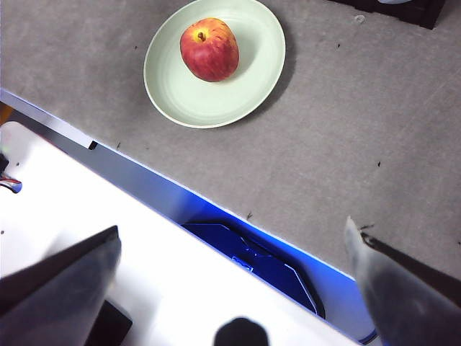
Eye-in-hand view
Tell me the sideways distance I'd have to cover to line up with the plate seen at (194, 102).
a. right 5.7 cm
b. left 5.7 cm
=> b
How far forward of the tool tip is the apple seen at (209, 47), along the tool axis?
a. 14.0 cm
b. 29.8 cm
=> b
tcp to the plate seen at (194, 102) along the approach axis, how far
a. 70.5 cm
b. 34.2 cm
=> b
How much lateral travel brings the tool tip in line with the apple seen at (209, 47)?
a. left 3.1 cm
b. right 3.1 cm
=> a
